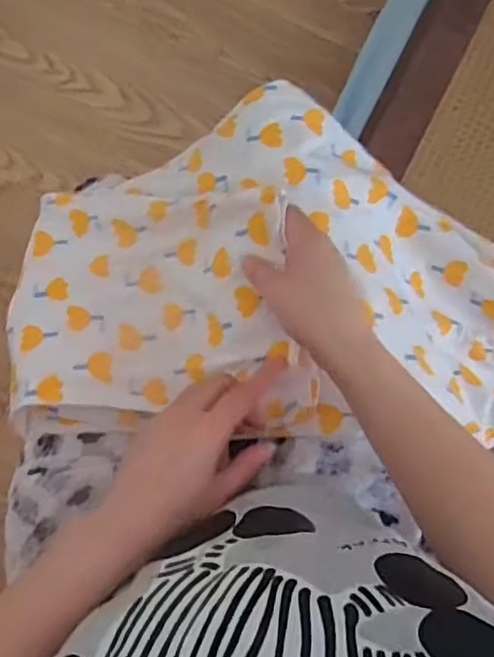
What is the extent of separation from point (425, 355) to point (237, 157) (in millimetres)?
226

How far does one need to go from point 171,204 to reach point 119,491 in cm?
24.2

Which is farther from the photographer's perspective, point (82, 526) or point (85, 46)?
point (85, 46)

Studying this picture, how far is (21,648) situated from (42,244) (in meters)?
0.333

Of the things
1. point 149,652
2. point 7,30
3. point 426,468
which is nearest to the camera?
point 149,652

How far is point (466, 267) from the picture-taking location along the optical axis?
546 millimetres

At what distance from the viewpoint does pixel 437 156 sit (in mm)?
602

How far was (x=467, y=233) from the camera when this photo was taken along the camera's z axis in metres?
0.590

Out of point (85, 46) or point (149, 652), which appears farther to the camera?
point (85, 46)

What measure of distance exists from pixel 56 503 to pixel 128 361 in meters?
0.124

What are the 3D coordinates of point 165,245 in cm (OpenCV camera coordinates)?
(-7.0, -7.2, 54.1)

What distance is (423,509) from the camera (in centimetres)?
37.9

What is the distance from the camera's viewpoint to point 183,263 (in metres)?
0.524

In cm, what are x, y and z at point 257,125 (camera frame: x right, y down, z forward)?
(0.9, -16.9, 52.2)

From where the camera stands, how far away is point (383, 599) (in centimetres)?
27.4

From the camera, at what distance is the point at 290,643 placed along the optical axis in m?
0.264

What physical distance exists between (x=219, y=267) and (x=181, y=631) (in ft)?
0.929

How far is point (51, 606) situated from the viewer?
36.6cm

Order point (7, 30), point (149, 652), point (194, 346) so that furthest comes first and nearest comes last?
point (7, 30) → point (194, 346) → point (149, 652)

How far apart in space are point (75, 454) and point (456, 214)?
41.7 cm

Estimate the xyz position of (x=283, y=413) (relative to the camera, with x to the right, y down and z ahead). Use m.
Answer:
(0.028, 0.065, 0.474)

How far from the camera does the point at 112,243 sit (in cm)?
55.3
